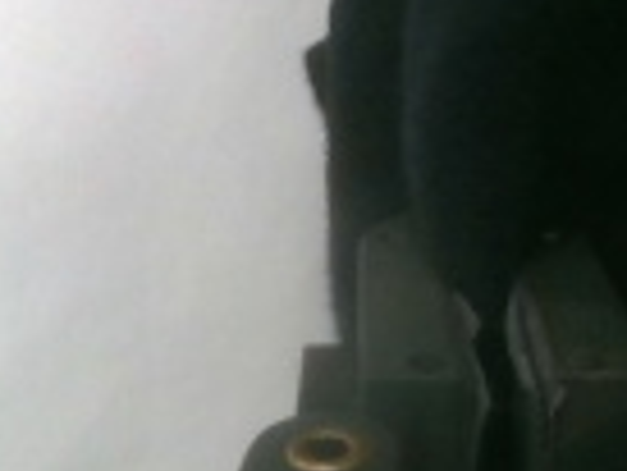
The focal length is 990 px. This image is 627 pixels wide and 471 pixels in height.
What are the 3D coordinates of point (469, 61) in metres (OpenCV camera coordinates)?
(0.015, -0.017, 0.095)

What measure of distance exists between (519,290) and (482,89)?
2.0 cm

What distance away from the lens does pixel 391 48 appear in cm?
12.4

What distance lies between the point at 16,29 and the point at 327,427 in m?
0.13

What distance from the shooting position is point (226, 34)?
0.585ft

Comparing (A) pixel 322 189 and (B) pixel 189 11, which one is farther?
(B) pixel 189 11

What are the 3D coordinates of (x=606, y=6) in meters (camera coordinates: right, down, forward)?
(0.028, -0.022, 0.094)

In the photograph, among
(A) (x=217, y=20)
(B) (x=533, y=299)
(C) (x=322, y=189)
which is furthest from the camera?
(A) (x=217, y=20)

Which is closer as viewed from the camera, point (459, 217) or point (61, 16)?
point (459, 217)

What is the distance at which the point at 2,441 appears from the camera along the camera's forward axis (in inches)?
5.40

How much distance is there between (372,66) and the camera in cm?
12.6

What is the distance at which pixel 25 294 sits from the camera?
0.15m

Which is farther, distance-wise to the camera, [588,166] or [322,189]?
[322,189]

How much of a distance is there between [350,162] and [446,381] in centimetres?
5.7

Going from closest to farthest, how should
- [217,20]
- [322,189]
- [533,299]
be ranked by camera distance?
1. [533,299]
2. [322,189]
3. [217,20]

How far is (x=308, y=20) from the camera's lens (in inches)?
7.04

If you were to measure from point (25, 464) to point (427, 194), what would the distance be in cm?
6.9

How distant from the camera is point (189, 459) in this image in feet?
0.44

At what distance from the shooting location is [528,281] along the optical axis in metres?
0.10

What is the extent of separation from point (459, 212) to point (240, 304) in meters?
0.05

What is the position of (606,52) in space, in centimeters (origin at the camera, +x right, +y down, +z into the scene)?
(3.0, -1.9, 9.9)

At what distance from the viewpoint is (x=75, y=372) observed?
142 mm
